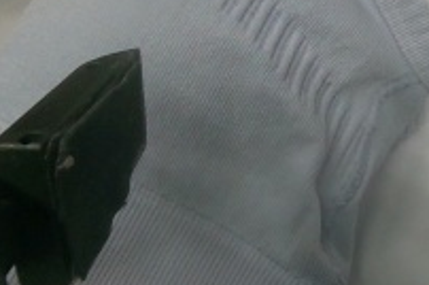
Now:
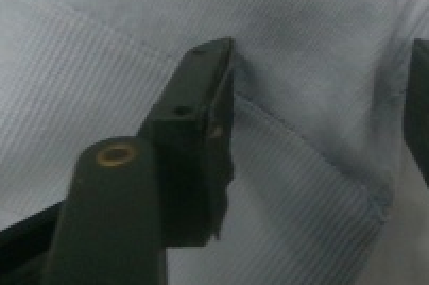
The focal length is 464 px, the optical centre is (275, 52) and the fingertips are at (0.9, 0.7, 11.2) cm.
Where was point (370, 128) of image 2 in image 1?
[319, 235]
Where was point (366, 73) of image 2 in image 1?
[307, 186]
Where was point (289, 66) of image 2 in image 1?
[243, 188]
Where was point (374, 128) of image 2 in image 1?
[324, 235]
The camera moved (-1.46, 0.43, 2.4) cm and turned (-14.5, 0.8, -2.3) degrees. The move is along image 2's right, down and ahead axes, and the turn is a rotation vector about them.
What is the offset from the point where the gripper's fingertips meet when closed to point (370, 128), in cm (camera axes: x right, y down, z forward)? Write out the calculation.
In image 1: (319, 235)
Lens distortion: small
Corrected for the turn = (319, 235) rotated by (14.5, -0.8, 2.3) degrees = (305, 110)
Shift in x = 305 - 370 = -65 px
Pixels from centre = 305 - 275 = 30 px
Depth = (focal length * move right - pixels from centre * move ahead) / shift = (464 * (-1.46) - 30 * 2.4) / (-65) = (-677.44 - 72) / (-65) = -749.44 / (-65) = 11.5 cm
Right of the camera = (x - centre x) * depth / focal length = (370 - 275) * 11.5 / 464 = 2.4 cm
Down from the camera = (y - centre y) * depth / focal length = (128 - 52) * 11.5 / 464 = 1.9 cm
From the fingertips = (right, down, depth) - fingertips = (2.4, 1.9, 11.5) - (0.9, 0.7, 11.2) = (1.5, 1.2, 0.3) cm
Between the fingers? maybe
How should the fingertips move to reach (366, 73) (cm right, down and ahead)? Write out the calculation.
In image 1: (307, 186)
Lens distortion: small
Corrected for the turn = (307, 186) rotated by (14.5, -0.8, 2.3) degrees = (296, 66)
Shift in x = 296 - 366 = -70 px
Pixels from centre = 296 - 275 = 21 px
Depth = (focal length * move right - pixels from centre * move ahead) / shift = (464 * (-1.46) - 21 * 2.4) / (-70) = (-677.44 - 50.4) / (-70) = -727.84 / (-70) = 10.4 cm
Right of the camera = (x - centre x) * depth / focal length = (366 - 275) * 10.4 / 464 = 2.0 cm
Down from the camera = (y - centre y) * depth / focal length = (73 - 52) * 10.4 / 464 = 0.5 cm
From the fingertips = (right, down, depth) - fingertips = (2.0, 0.5, 10.4) - (0.9, 0.7, 11.2) = (1.1, -0.2, -0.8) cm
Between the fingers? yes
